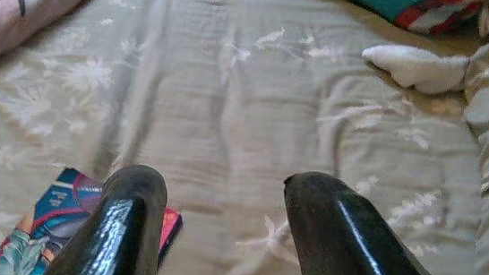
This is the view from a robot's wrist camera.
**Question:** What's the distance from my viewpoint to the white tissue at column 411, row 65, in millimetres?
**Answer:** 542 millimetres

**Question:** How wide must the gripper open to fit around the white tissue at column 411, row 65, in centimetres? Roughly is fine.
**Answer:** 5 centimetres

